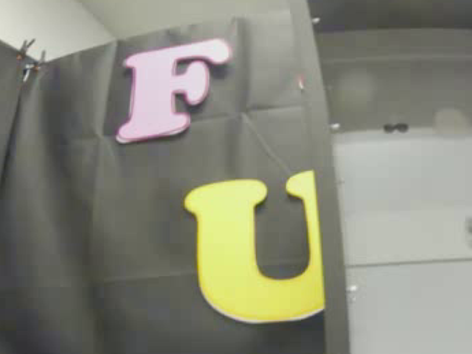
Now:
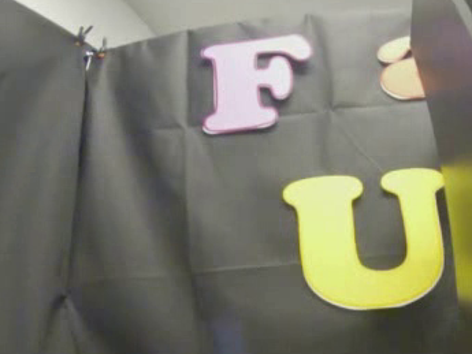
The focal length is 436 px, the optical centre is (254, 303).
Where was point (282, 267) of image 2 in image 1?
[180, 276]
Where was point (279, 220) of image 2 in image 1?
[180, 228]
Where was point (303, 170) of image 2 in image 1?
[209, 175]
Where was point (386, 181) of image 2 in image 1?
[291, 184]
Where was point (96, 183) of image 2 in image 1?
[16, 194]
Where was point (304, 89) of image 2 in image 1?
[219, 93]
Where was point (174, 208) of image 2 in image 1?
[83, 217]
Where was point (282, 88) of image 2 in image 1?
[197, 93]
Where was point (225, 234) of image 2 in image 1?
[126, 242]
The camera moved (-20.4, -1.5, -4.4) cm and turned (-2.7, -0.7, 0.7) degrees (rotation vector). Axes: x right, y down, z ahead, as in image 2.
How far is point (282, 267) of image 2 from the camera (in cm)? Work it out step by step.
In image 1: (180, 276)
Lens distortion: too large to triangulate
Depth ≈ 92.4 cm
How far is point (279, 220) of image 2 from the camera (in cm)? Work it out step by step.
In image 1: (180, 228)
Lens distortion: too large to triangulate
Depth ≈ 93.6 cm
